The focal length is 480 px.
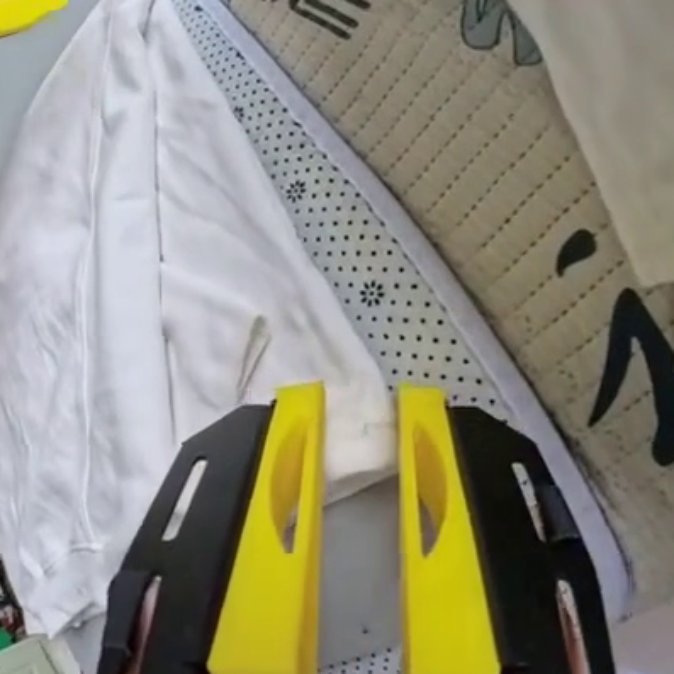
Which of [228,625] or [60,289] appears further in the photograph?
[60,289]

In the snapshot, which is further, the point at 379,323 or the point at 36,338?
the point at 36,338

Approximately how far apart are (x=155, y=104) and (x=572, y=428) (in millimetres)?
303

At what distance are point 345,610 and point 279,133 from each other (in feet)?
0.832

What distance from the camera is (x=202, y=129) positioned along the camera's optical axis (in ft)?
0.866

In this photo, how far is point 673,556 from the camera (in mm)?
162

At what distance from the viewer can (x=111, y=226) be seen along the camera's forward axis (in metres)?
0.303

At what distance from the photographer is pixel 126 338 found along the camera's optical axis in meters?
0.299

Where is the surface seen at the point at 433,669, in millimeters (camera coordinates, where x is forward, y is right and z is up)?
(54, 13, -45)

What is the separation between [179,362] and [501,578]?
0.241 m

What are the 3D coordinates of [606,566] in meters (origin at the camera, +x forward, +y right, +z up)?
(0.166, 0.114, -0.094)

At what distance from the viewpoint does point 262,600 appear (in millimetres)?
66

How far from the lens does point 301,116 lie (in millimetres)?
247

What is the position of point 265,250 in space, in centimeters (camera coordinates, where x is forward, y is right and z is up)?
(23.7, -3.5, 4.3)

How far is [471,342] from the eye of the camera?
0.200 metres

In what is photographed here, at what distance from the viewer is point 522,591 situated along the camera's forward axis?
64 millimetres

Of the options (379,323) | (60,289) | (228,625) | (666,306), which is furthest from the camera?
(60,289)

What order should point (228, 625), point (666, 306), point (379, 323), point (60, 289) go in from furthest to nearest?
1. point (60, 289)
2. point (379, 323)
3. point (666, 306)
4. point (228, 625)

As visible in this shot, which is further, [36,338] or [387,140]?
[36,338]

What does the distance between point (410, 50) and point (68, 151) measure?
26.7 centimetres

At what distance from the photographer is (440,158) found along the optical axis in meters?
0.214

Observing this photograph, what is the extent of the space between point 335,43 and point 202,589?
0.874 feet

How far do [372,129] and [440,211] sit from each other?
5.8 centimetres
